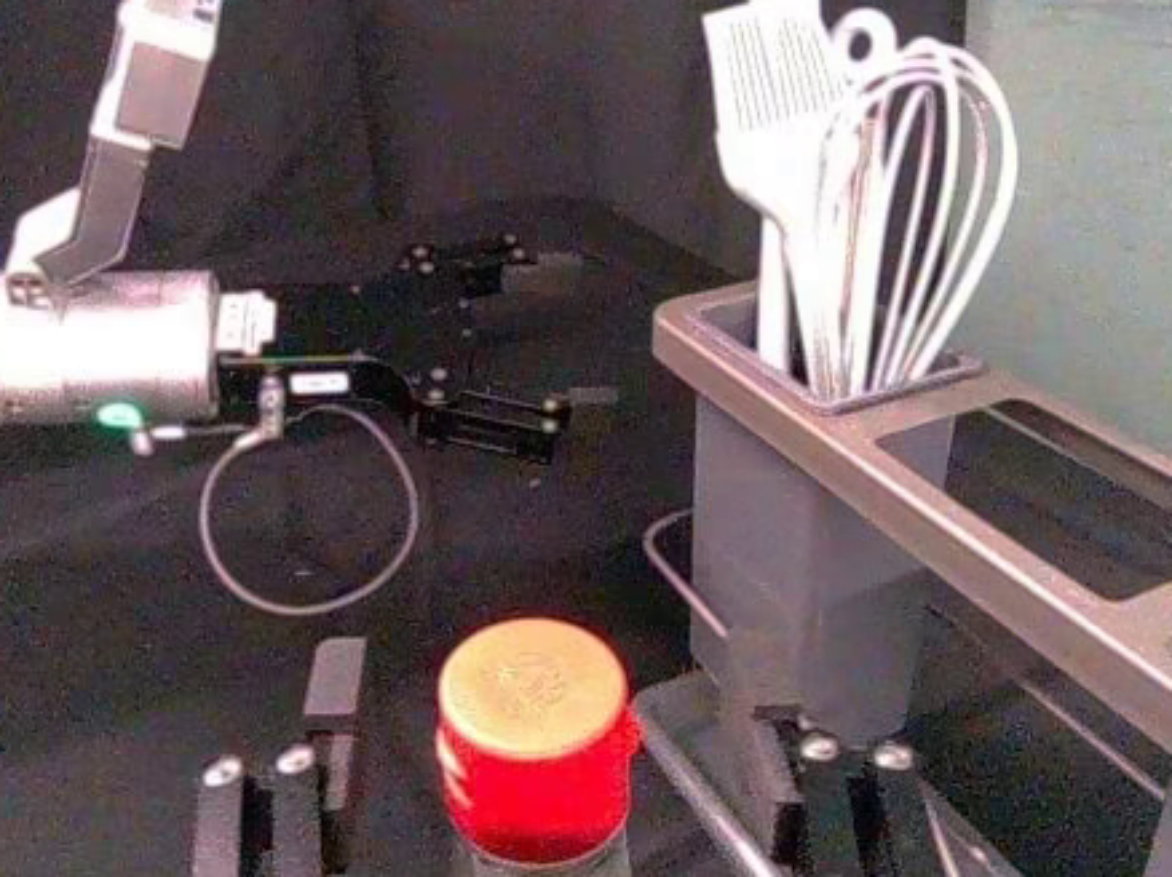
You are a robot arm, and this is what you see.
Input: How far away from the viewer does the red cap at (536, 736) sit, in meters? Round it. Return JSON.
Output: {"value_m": 0.15}
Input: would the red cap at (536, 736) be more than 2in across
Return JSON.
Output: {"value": false}
